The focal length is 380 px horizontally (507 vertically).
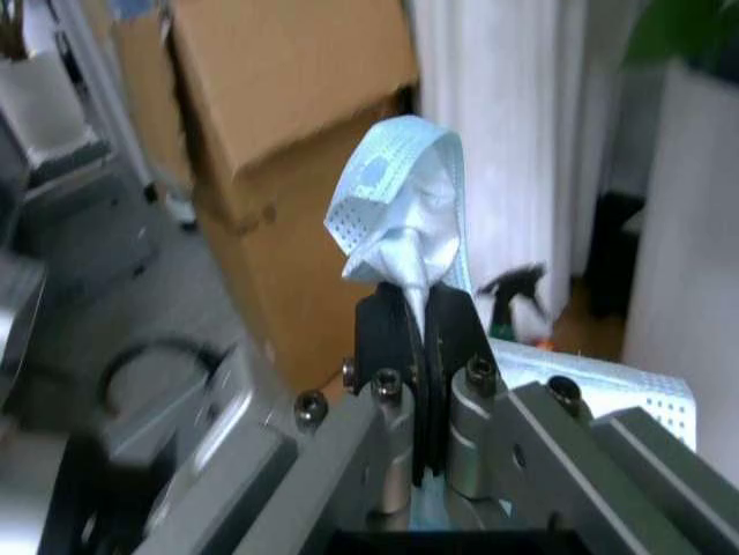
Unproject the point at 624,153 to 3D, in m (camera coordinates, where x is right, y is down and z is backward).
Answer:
(0.606, -0.228, -0.868)

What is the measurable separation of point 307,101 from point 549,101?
33.0 cm

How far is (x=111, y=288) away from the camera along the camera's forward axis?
1261mm

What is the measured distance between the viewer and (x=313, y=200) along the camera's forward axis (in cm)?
64.2

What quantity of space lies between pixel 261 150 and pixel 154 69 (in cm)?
16.9

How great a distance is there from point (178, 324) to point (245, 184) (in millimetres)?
622

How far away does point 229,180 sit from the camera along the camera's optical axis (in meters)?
0.552

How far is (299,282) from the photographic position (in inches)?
26.42

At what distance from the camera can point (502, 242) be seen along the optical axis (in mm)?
609

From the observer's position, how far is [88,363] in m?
1.013

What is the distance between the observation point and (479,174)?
0.574 metres

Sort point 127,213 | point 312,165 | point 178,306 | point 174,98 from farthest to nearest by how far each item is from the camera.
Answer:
point 127,213, point 178,306, point 312,165, point 174,98

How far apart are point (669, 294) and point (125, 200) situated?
2.022m

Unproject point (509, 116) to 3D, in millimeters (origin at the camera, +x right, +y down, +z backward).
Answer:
(204, -176, -525)

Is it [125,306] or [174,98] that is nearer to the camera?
[174,98]

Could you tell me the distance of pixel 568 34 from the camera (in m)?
0.481

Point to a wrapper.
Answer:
[405,227]

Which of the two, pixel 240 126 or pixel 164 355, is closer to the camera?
pixel 240 126
